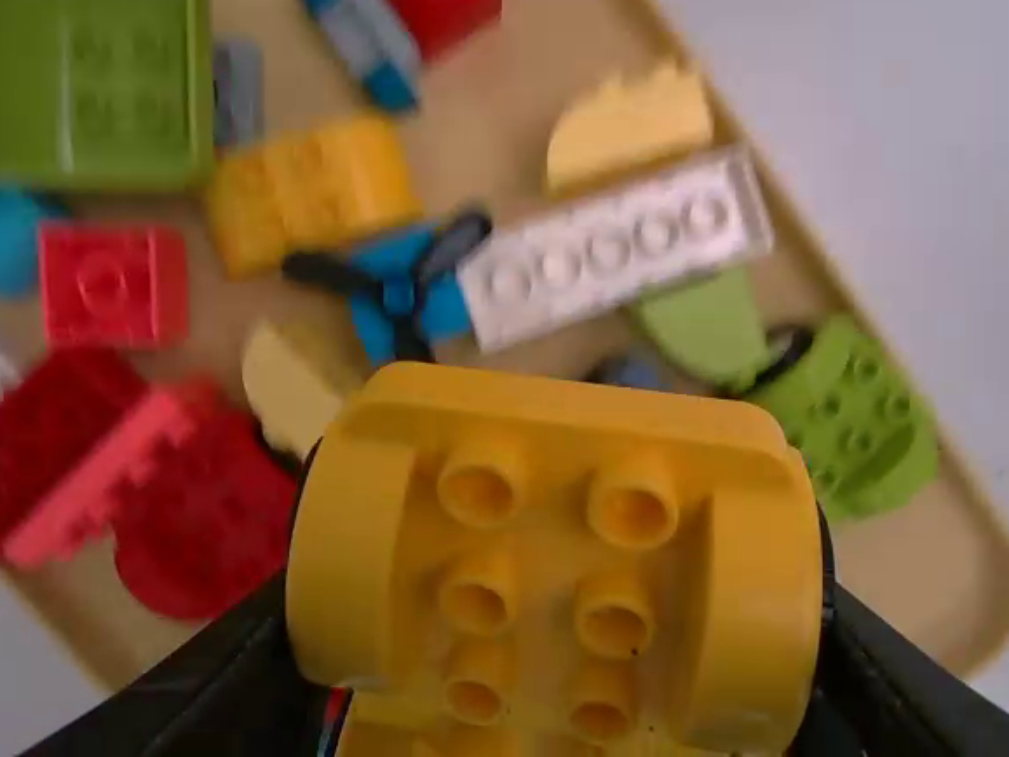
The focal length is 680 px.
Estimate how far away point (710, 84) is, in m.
0.21
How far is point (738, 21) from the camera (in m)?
0.22
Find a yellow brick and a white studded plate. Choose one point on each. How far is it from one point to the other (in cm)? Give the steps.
Yellow brick: pixel (318, 192), depth ≈ 19.5 cm
White studded plate: pixel (614, 246), depth ≈ 20.6 cm
Difference across the image ≈ 8.7 cm
Depth difference = 20.6 - 19.5 = 1.1 cm
Distance = √(difference across the image² + depth difference²) = √(8.7² + 1.1²) = 8.8 cm
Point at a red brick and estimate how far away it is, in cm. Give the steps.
Location: (108, 283)
Edges: (113, 225), (113, 346)
Span in pixels = 346 - 225 = 121 px
True span ≈ 3.4 cm
Depth = focal length · true span / span in pixels = 680 · 3.4 / 121 = 19.1 cm
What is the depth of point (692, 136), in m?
0.19
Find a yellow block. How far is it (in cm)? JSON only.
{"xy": [544, 532], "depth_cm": 7.2}
